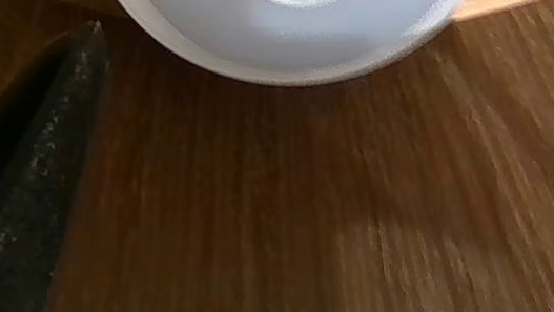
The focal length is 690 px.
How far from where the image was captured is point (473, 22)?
20.3cm

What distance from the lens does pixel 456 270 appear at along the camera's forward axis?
150 millimetres

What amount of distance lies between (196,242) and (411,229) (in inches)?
1.92

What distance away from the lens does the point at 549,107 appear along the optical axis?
0.175 m

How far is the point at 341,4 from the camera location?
0.132m

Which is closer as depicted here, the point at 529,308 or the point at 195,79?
the point at 529,308

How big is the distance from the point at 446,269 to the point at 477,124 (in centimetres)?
4.6

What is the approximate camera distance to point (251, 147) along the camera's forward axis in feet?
0.585

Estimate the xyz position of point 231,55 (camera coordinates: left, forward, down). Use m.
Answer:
(0.009, 0.141, -0.021)

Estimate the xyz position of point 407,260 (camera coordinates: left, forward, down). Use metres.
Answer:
(-0.029, 0.154, 0.023)

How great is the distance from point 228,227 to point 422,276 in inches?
1.75

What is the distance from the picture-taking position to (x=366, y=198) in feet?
0.546

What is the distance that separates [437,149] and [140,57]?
3.39 inches

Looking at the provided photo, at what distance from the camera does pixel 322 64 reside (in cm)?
14.3

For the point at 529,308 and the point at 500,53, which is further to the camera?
the point at 500,53

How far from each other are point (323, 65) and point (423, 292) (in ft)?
0.172

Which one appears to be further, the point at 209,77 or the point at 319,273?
the point at 209,77

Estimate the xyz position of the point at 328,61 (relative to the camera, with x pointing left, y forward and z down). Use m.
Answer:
(-0.011, 0.142, -0.020)

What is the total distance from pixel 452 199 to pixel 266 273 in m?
0.048

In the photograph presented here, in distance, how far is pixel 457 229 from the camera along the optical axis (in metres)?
0.157

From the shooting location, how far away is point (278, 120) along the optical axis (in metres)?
0.186
